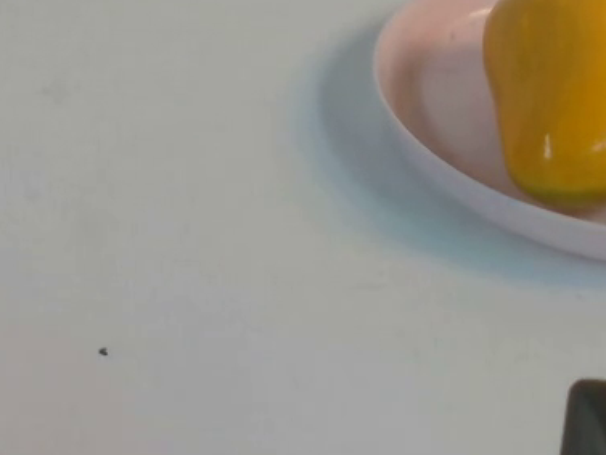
Along the viewing direction, how far away is the spot at pixel column 90, row 328? (Unit: cm) Tell me briefly.
Answer: I'd say 28.5 centimeters.
Along the viewing direction, how far away is the spot at pixel column 32, row 50? (Unit: cm) Tell me briefly.
Answer: I'd say 40.4 centimeters.
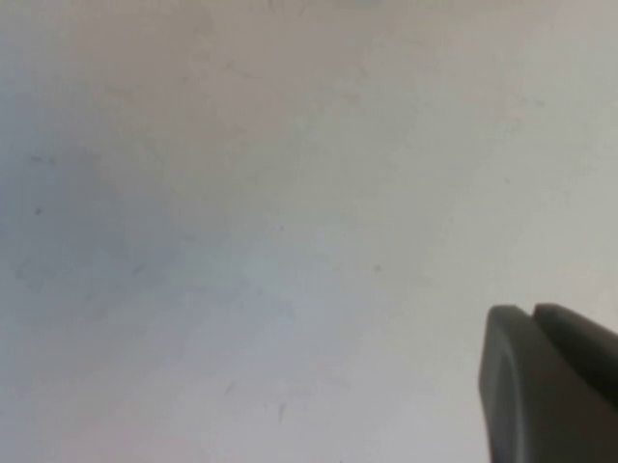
Along the viewing direction, how far away is the spot at pixel column 466, row 138? (Unit: cm) Tell me briefly.
Answer: I'd say 29.7 centimeters.
Along the viewing direction, how far away is the spot at pixel column 544, row 294? (Unit: cm) Tell me briefly.
Answer: I'd say 29.0 centimeters.
